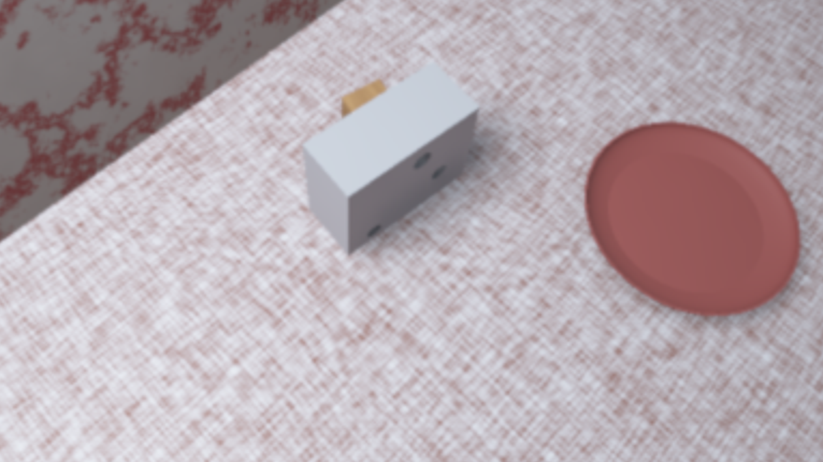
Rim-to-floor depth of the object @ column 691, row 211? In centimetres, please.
1.1
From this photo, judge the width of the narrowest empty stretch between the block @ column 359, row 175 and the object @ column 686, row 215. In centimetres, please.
8.4
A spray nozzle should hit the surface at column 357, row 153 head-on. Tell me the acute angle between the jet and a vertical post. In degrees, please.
0
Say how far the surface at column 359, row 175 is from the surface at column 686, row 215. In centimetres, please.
24.4
